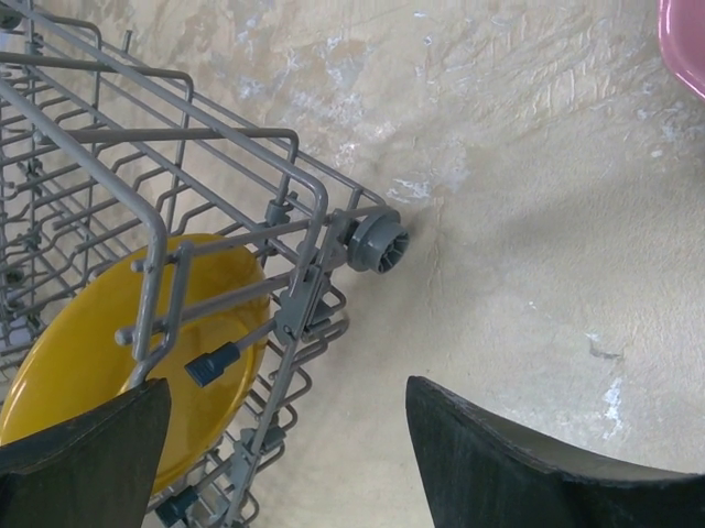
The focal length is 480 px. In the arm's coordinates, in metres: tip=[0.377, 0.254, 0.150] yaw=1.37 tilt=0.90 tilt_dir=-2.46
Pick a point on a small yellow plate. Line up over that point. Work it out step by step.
Small yellow plate: pixel (76, 369)
Going straight down, the gripper lands at: (468, 301)
Offset right in the picture ≈ -0.063 m
Offset up in the picture ≈ -0.002 m
Picture right, in the arm's axes = (cos(yaw), sin(yaw)) = (cos(1.37), sin(1.37)) = (0.199, 0.980)
Picture up, in the arm's axes = (-sin(yaw), cos(yaw)) = (-0.980, 0.199)
Move = offset right · picture right + offset up · picture up = -0.063 · (0.199, 0.980) + (-0.002) · (-0.980, 0.199) = (-0.011, -0.062) m
New position = tip + move = (0.377, 0.254) + (-0.011, -0.062) = (0.366, 0.192) m
Length of the move = √((-0.011)² + (-0.062)²) = 0.063 m
Lined up already (within 0.02 m)? 0.063 ≥ 0.02, so no
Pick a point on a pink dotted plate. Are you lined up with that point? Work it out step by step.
Pink dotted plate: pixel (702, 24)
Going straight down, the gripper lands at: (468, 301)
Offset right in the picture ≈ 0.078 m
Offset up in the picture ≈ 0.106 m
Picture right, in the arm's axes = (cos(yaw), sin(yaw)) = (cos(1.37), sin(1.37)) = (0.199, 0.980)
Picture up, in the arm's axes = (-sin(yaw), cos(yaw)) = (-0.980, 0.199)
Move = offset right · picture right + offset up · picture up = 0.078 · (0.199, 0.980) + 0.106 · (-0.980, 0.199) = (-0.088, 0.098) m
New position = tip + move = (0.377, 0.254) + (-0.088, 0.098) = (0.289, 0.352) m
Length of the move = √((-0.088)² + 0.098²) = 0.132 m
Lined up (within 0.02 m)? 0.132 ≥ 0.02, so no
